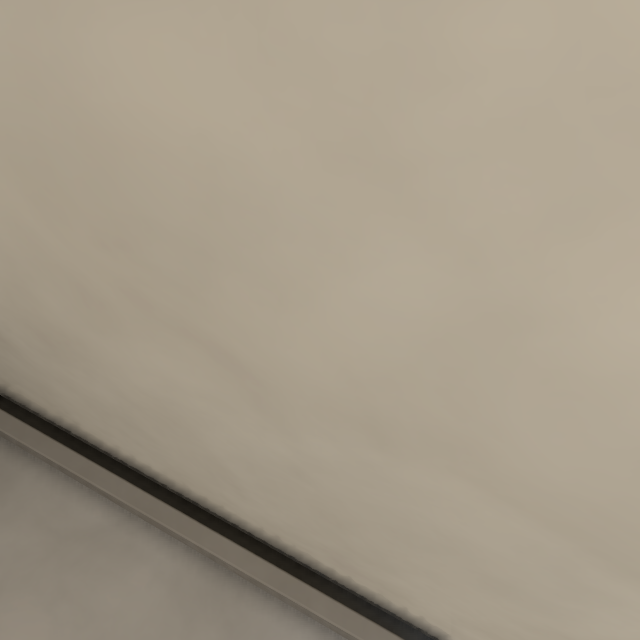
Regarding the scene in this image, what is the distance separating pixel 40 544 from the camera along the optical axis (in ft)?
3.337

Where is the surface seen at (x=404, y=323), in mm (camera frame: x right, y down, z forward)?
(54, 2, 299)

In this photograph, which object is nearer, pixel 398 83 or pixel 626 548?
pixel 398 83

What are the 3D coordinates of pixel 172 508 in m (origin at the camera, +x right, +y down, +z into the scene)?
(-0.310, 0.396, 0.992)

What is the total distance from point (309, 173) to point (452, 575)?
587mm

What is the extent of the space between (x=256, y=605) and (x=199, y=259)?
0.907 meters

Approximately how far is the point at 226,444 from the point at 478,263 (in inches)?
19.78

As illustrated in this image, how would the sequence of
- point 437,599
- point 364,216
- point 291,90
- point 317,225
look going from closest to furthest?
1. point 291,90
2. point 364,216
3. point 317,225
4. point 437,599

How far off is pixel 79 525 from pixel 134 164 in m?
1.015

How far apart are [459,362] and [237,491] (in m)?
0.625

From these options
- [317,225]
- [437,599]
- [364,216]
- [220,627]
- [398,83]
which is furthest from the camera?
[220,627]

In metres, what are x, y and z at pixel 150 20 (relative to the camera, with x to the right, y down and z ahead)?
(-0.080, -0.142, 0.223)

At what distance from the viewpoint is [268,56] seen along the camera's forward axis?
210mm

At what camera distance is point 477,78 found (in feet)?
0.585

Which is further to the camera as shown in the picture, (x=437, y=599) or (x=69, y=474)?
(x=69, y=474)

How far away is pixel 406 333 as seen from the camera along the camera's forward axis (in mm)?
305

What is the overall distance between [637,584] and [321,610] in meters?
0.657

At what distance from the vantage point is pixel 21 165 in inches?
14.45

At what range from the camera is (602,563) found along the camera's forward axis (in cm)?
41.2

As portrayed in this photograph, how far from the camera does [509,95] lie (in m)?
0.178

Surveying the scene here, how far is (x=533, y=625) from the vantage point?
621 millimetres

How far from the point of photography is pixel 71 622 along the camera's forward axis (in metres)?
0.942
